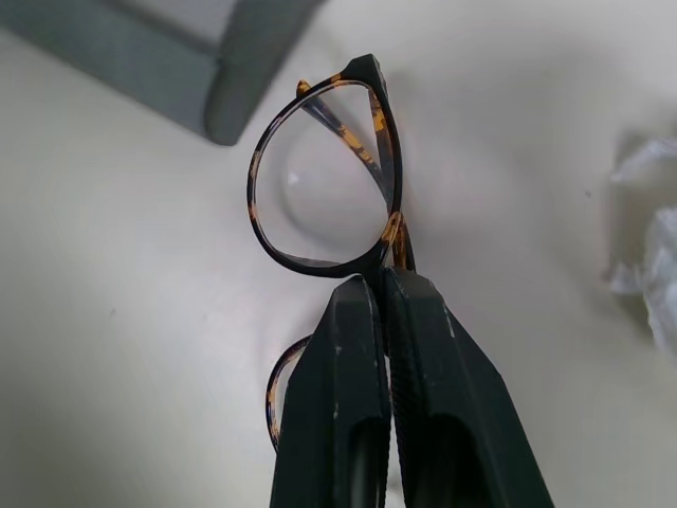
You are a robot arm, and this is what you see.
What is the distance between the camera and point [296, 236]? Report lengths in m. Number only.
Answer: 0.140
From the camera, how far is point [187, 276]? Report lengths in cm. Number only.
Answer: 14.2
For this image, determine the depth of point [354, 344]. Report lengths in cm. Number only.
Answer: 6.7
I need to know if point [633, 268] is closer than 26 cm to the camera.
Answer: yep
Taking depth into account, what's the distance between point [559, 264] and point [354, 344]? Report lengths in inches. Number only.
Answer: 3.6
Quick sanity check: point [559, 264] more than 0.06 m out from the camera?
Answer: yep
